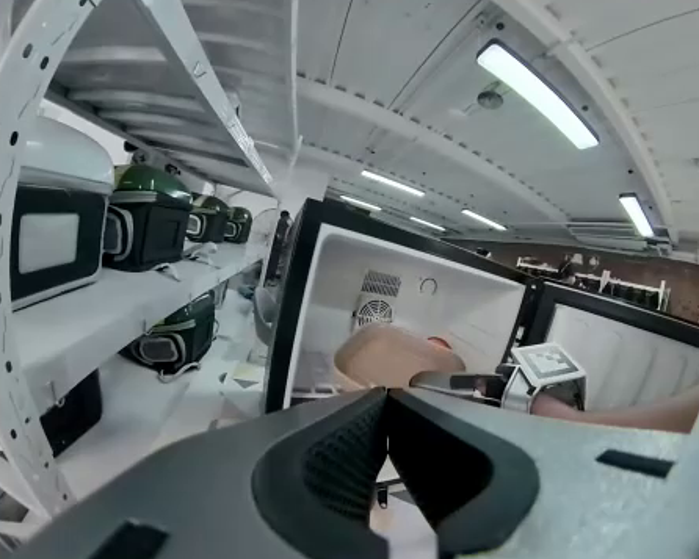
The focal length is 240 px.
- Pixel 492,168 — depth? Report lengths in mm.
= 2707
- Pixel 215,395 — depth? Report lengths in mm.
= 552
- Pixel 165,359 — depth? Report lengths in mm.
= 688
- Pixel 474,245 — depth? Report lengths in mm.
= 4223
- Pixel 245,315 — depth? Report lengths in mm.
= 1494
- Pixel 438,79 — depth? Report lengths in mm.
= 1626
